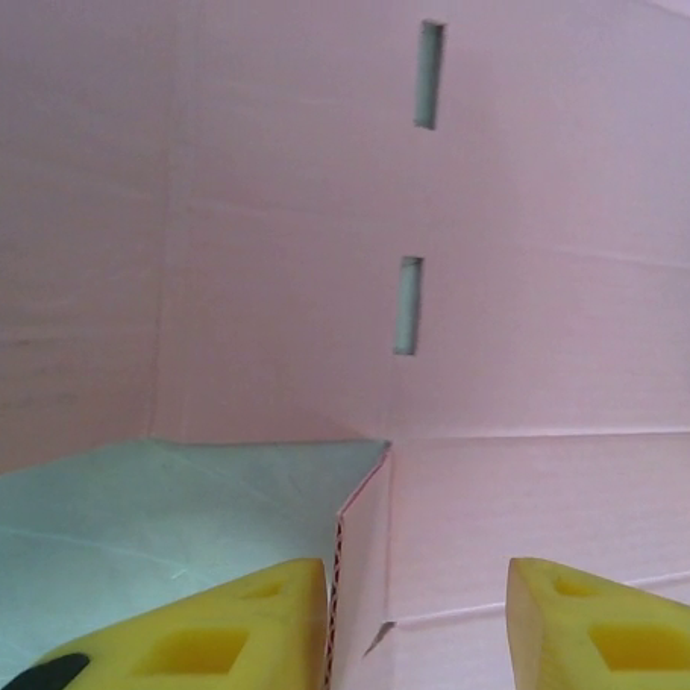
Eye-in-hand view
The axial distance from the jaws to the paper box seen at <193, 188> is 3.8 centimeters.
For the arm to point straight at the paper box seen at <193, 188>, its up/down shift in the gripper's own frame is 5.5 centimeters up.
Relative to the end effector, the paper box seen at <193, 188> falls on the left.
